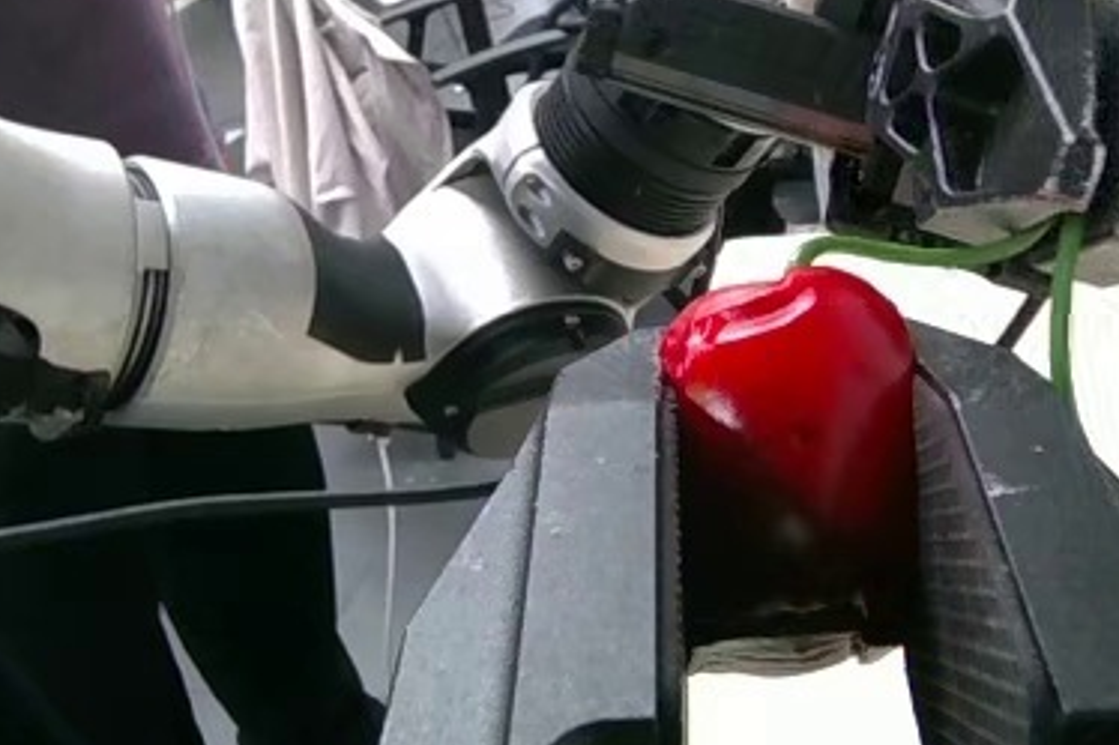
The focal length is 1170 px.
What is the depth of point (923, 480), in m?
0.08
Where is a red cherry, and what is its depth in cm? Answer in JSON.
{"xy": [785, 417], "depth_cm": 8.1}
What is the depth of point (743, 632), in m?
0.08
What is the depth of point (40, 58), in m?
0.73
